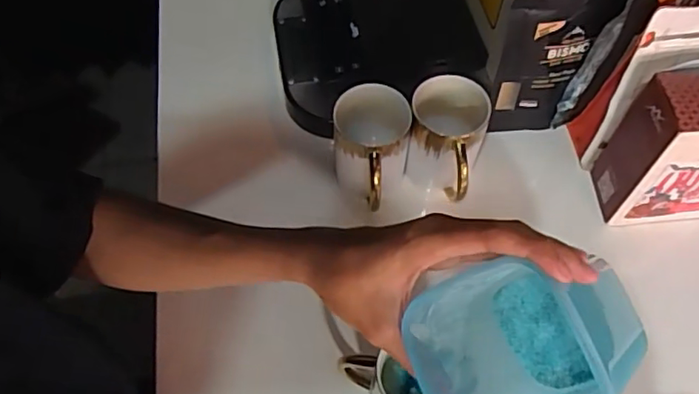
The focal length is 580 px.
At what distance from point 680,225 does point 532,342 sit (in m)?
0.245

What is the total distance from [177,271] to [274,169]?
0.229 metres

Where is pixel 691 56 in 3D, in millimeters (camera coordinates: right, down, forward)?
(288, -118, 490)

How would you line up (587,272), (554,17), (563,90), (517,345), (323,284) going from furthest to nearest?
(563,90) → (554,17) → (517,345) → (323,284) → (587,272)

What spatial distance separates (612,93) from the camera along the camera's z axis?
0.534m

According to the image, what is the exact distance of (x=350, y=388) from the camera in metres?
0.480

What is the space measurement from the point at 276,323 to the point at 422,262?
0.725 ft

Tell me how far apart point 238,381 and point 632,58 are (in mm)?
426

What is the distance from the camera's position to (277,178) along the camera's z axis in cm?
60.6

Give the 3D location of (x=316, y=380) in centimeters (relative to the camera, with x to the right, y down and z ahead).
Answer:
(-2.7, 15.2, 48.2)

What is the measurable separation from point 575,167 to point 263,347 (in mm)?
359

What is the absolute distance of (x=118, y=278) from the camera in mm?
421

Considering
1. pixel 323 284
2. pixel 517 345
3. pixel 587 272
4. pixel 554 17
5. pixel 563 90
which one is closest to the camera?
pixel 587 272

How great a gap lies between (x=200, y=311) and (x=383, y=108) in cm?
24.1

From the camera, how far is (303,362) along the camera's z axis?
0.487 meters

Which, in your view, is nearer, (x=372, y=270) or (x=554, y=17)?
(x=372, y=270)

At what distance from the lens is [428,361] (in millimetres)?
331

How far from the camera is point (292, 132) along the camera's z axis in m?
0.623

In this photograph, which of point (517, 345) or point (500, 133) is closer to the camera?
point (517, 345)

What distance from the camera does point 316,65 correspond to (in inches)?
24.33

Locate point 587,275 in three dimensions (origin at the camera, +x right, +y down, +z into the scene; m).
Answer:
(0.125, 0.041, 0.304)

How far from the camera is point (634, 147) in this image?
1.788 feet

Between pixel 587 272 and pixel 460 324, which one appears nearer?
pixel 587 272
